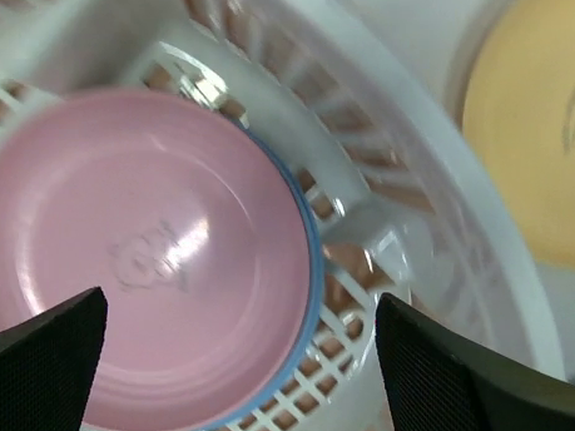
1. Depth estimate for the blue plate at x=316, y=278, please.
28.2 cm
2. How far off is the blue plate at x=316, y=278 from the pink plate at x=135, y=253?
10.8 cm
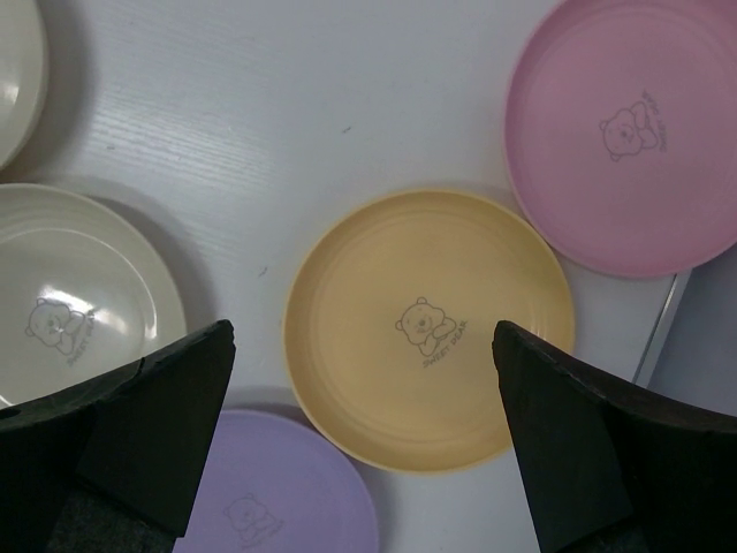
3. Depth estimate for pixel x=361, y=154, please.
31.2 cm
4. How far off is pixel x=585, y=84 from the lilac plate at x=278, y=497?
37.1 cm
